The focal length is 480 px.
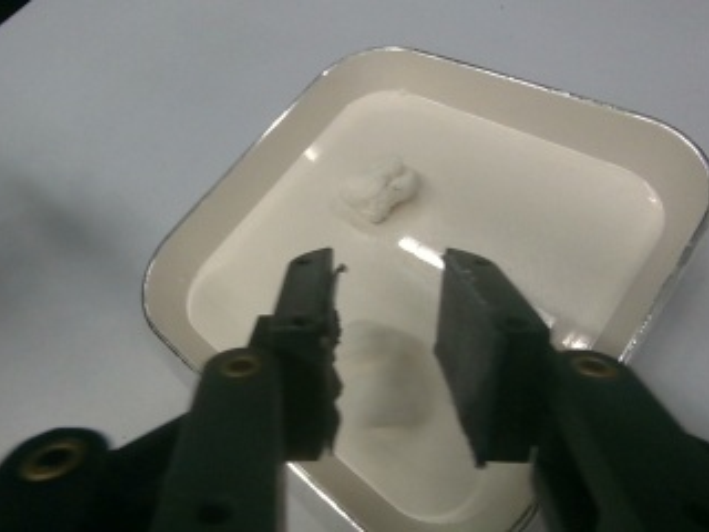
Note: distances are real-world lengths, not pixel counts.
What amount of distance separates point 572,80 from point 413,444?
15.4 cm

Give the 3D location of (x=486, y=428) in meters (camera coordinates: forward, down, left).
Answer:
(0.077, 0.026, -0.021)

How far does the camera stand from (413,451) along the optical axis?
14.0 centimetres

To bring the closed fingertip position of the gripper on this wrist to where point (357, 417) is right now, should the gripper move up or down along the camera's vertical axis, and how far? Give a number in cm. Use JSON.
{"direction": "down", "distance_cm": 4.1}

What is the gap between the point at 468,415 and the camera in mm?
84

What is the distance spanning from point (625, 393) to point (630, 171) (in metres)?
0.123

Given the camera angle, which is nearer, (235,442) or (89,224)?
(235,442)

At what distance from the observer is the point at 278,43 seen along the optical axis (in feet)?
0.845

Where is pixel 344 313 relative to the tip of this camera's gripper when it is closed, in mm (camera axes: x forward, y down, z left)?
(54, 10, 9)

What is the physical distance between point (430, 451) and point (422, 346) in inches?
1.24

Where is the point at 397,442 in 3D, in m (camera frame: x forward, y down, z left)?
(0.143, 0.052, -0.013)

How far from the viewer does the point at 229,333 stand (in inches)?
6.86

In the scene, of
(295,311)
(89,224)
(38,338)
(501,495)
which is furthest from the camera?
(89,224)

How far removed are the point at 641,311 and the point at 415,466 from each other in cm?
7.4

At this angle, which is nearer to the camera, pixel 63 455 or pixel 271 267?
pixel 63 455

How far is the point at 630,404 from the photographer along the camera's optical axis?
0.207ft

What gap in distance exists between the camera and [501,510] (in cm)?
12.7

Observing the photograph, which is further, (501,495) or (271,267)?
(271,267)

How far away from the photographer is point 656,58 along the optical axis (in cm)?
18.9

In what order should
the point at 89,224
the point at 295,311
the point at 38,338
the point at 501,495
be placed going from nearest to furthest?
the point at 295,311 → the point at 501,495 → the point at 38,338 → the point at 89,224

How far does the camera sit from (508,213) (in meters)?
0.170

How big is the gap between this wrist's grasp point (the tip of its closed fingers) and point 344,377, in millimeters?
54

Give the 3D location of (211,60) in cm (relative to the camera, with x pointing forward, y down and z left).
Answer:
(26.5, -11.4, 8.0)

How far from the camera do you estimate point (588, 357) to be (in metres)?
0.073

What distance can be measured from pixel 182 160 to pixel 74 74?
0.135m

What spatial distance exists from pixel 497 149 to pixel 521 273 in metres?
0.054

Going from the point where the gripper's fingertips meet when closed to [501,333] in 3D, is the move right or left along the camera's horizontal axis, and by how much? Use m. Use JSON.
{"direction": "right", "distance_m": 0.017}
